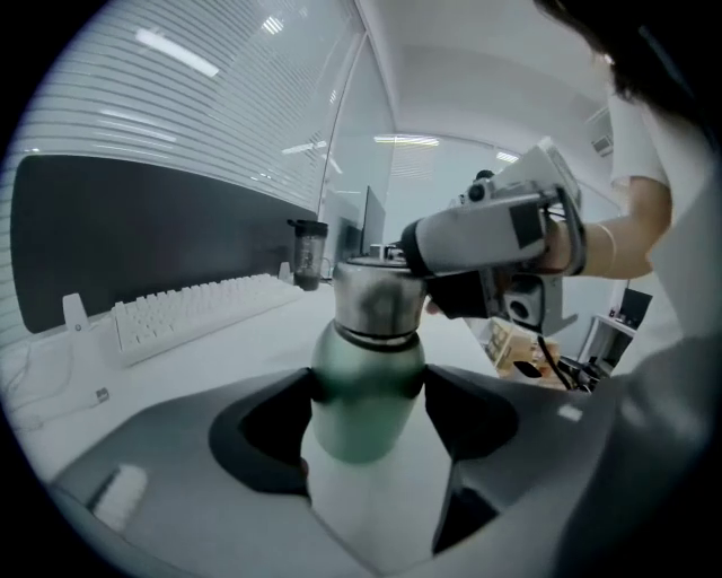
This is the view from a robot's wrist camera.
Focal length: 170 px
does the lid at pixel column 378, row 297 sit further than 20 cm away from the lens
no
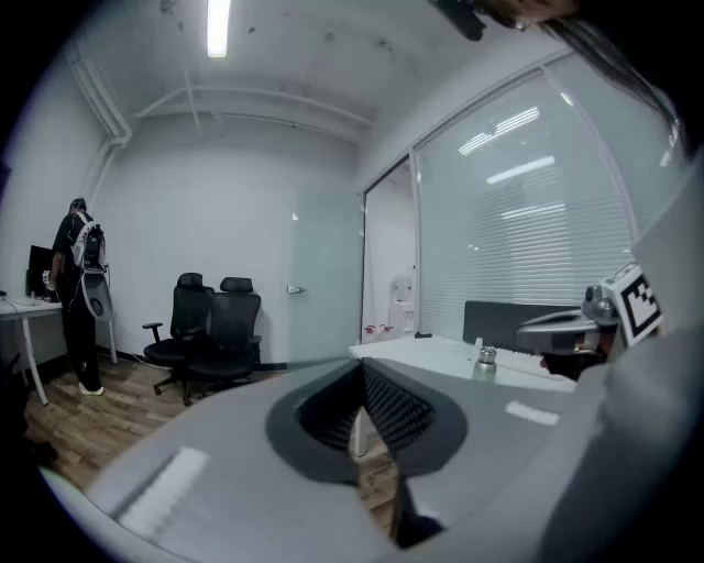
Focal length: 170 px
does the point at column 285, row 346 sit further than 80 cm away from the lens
yes
